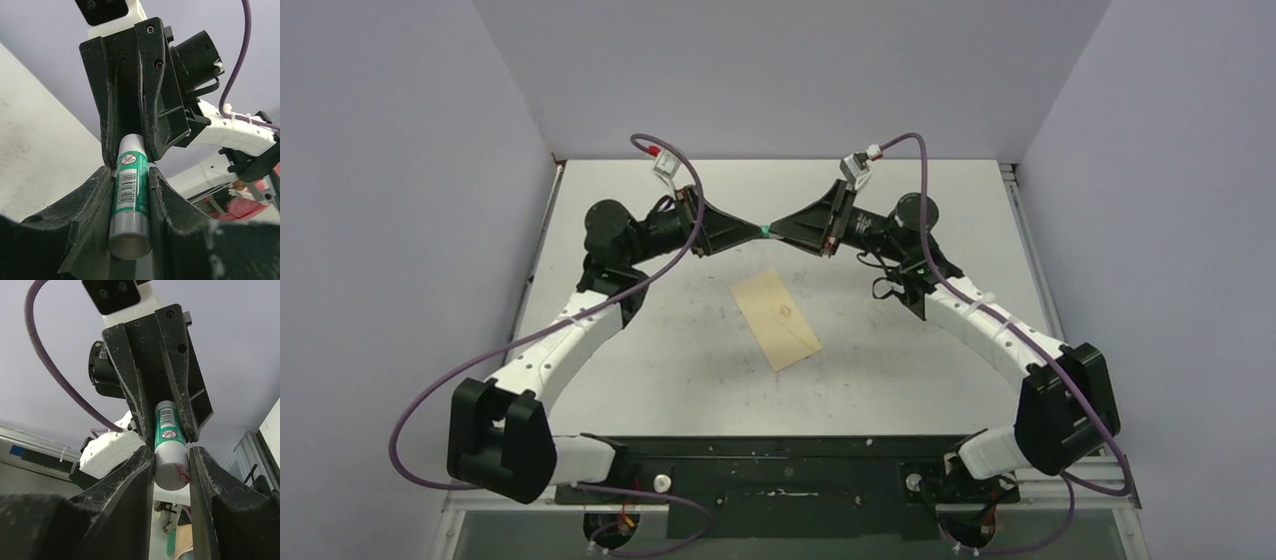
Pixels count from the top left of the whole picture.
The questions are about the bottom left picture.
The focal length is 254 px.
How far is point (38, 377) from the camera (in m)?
0.72
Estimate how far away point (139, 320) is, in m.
0.22
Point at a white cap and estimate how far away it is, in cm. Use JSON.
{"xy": [171, 470], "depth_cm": 13.2}
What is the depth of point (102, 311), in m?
0.23
